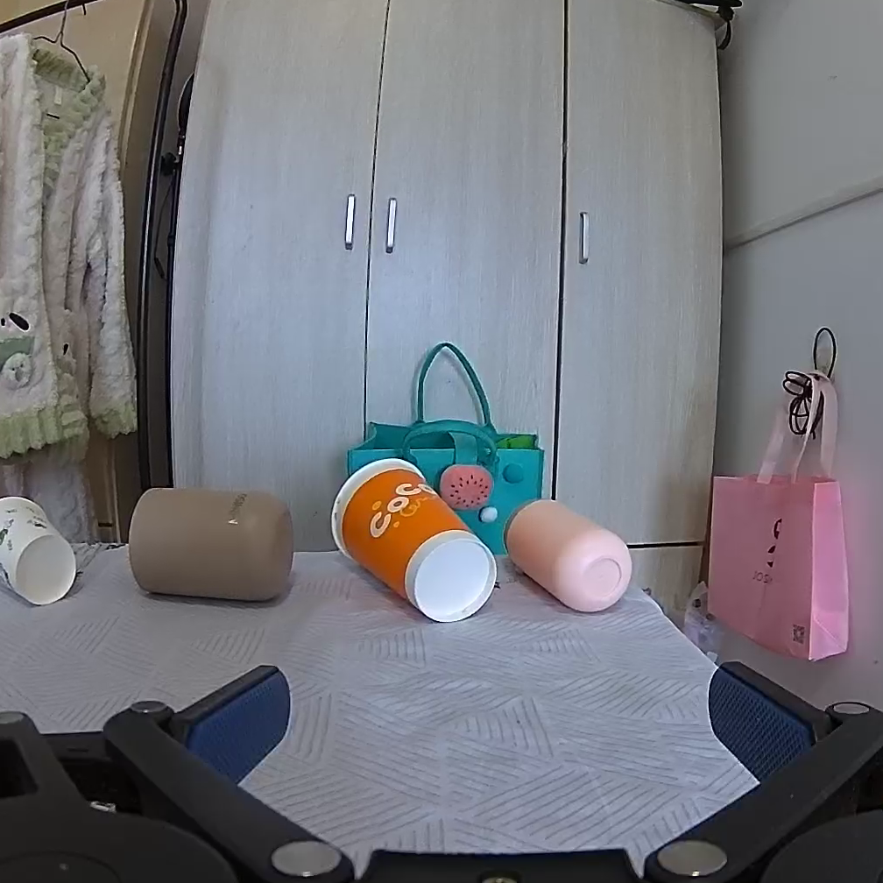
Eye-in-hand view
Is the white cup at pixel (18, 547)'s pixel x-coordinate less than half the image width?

Yes.

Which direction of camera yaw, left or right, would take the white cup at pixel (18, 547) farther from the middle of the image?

Right.

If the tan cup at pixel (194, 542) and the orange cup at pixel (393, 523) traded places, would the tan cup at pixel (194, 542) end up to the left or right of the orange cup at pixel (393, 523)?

Right.

